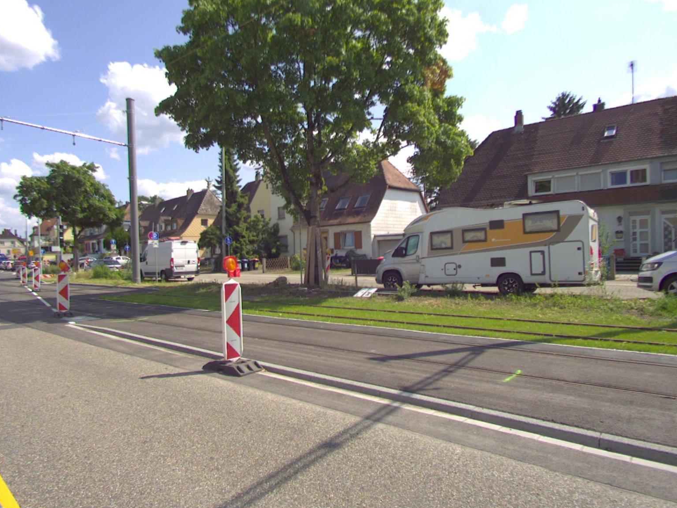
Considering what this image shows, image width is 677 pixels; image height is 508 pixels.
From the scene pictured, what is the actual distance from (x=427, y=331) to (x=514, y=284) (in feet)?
19.6

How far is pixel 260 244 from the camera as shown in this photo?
3909 cm

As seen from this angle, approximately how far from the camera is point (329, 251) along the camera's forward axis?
18.0 m

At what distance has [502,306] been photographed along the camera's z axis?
11.7 meters

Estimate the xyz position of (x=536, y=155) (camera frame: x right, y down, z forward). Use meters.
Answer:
(12.49, -6.05, 28.79)

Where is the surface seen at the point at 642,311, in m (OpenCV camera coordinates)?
(6.72, 1.24, 10.23)

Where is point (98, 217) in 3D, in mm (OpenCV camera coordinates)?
(-21350, -3175, 37552)

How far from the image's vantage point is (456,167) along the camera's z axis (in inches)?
659

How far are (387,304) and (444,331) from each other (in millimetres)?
4419

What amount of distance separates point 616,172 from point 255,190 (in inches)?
1330

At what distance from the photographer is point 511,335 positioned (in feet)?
26.9

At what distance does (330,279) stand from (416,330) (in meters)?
7.52

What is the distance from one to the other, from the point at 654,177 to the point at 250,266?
26546mm

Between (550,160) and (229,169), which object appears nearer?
(550,160)

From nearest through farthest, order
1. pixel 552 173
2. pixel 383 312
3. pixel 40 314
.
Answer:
pixel 383 312
pixel 40 314
pixel 552 173

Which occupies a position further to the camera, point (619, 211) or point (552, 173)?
point (552, 173)

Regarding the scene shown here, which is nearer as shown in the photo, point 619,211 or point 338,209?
point 619,211

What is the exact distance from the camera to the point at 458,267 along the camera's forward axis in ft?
47.7

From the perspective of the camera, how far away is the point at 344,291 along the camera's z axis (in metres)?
15.6

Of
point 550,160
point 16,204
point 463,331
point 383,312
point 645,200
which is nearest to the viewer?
point 463,331

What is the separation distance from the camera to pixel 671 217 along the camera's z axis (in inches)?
900

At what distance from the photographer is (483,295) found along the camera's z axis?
589 inches

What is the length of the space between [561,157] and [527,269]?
17477mm
